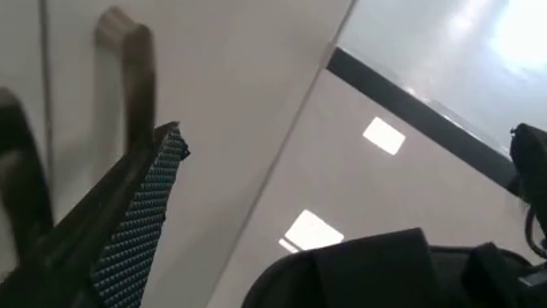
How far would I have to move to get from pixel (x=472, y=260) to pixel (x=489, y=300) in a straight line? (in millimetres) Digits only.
31

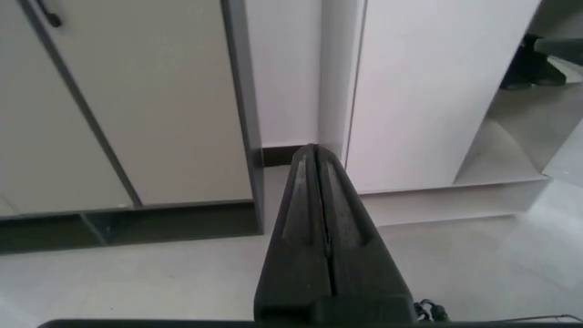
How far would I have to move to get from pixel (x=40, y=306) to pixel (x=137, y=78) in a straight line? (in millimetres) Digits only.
512

